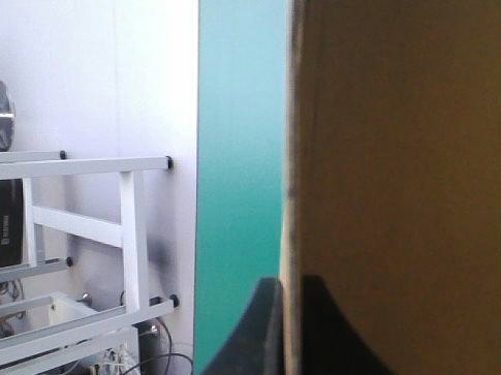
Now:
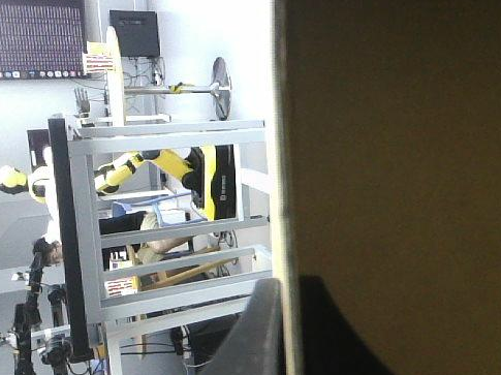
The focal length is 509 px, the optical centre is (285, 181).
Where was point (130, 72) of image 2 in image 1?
out of view
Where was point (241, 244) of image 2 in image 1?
[30, 294]
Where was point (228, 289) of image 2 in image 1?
[28, 347]
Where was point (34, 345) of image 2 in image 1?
out of view
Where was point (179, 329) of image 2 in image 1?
out of view
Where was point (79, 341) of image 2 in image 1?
out of view
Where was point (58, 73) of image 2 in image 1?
out of view
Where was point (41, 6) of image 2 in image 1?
out of view
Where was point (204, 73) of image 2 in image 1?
out of view
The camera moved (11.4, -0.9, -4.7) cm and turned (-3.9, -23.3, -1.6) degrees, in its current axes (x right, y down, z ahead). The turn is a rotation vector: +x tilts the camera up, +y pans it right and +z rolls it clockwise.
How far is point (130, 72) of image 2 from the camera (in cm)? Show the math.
Match in image 1: out of view, so can't triangulate
Depth ≈ 547.3 cm
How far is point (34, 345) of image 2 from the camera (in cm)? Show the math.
Match in image 1: out of view, so can't triangulate
Depth ≈ 196.7 cm
